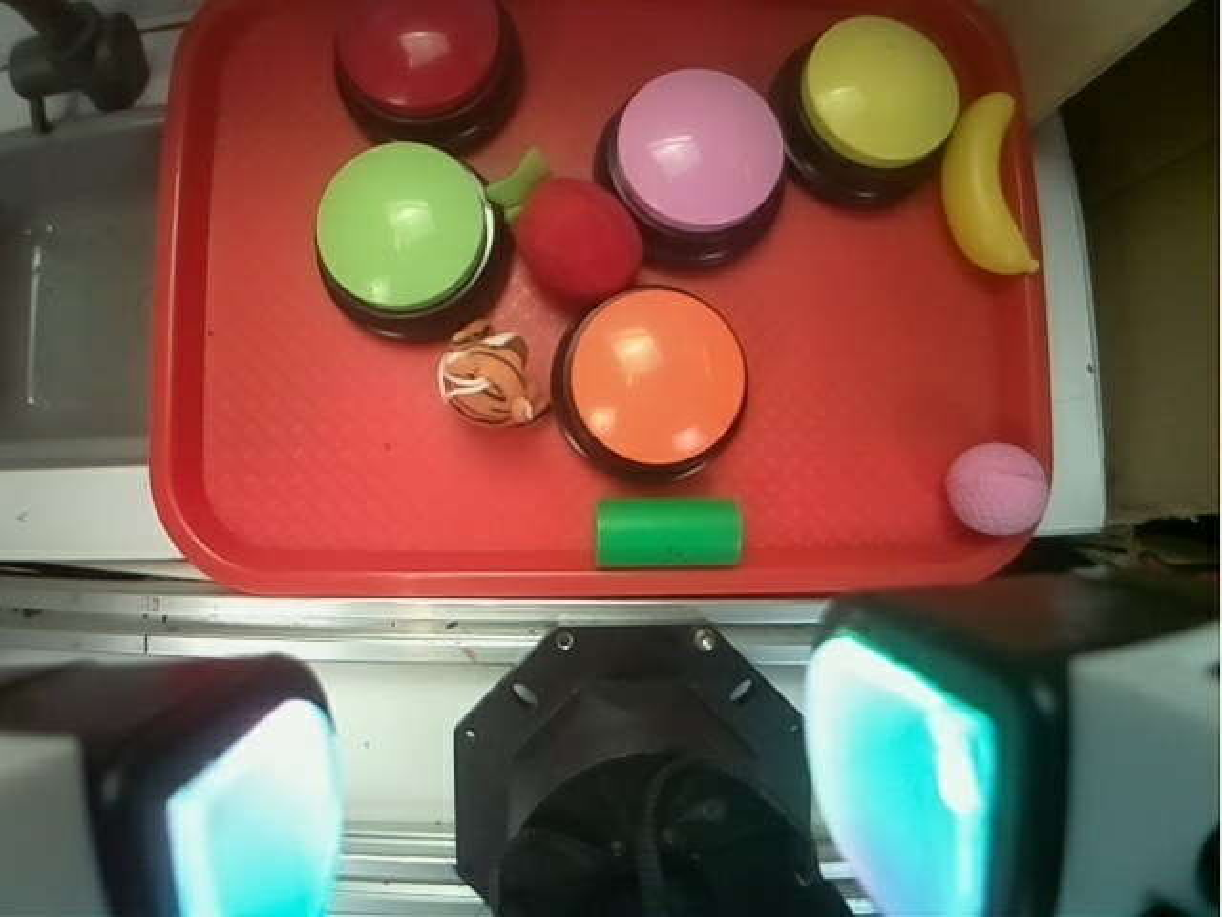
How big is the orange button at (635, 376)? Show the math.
Physical span ~ 7.2 cm
Opposite edges: (569, 376), (745, 376)
Apparent span = 745 - 569 = 176 px
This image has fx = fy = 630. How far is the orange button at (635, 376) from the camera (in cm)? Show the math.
Distance = focal length * physical span / apparent span = 630 * 7.2 / 176 = 25.8 cm
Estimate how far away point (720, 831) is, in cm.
19.1
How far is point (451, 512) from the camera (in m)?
0.29
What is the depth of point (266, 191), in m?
0.29
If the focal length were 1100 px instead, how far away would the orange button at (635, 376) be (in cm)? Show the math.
Distance = focal length * physical span / apparent span = 1100 * 7.2 / 176 = 45.0 cm
